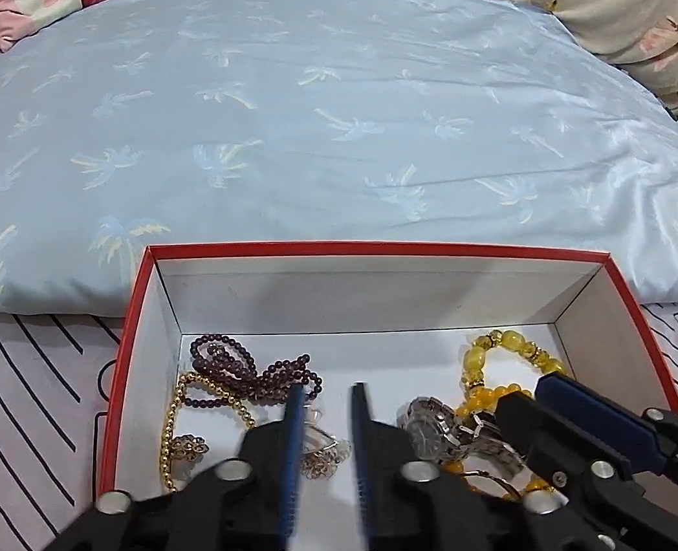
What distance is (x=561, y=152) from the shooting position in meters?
0.314

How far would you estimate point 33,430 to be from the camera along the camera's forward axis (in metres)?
0.142

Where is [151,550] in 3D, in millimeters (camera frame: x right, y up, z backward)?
(-37, -54, -59)

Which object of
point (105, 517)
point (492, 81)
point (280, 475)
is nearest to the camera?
point (105, 517)

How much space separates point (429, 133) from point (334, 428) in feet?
0.723

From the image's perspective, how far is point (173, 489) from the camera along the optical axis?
0.448 feet

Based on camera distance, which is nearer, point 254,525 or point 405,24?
point 254,525

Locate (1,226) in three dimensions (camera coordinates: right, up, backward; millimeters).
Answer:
(-196, 31, -169)

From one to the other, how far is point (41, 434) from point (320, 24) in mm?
510

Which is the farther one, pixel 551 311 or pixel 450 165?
pixel 450 165

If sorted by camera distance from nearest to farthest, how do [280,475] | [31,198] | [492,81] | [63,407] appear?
[280,475]
[63,407]
[31,198]
[492,81]

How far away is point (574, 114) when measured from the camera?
0.398 m

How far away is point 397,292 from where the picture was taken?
183 millimetres

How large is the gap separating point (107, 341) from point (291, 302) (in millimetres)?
101

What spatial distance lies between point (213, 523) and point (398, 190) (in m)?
0.206

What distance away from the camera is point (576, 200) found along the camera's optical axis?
0.849ft

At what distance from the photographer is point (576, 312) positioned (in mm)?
208

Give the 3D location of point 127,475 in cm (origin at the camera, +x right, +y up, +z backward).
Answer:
(-6.8, -6.3, -10.2)

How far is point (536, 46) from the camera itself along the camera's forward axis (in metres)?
0.603

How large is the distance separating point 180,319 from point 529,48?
2.408 ft

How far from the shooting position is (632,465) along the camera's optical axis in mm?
95

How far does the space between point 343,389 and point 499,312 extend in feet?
0.313

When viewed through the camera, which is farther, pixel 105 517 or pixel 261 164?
pixel 261 164
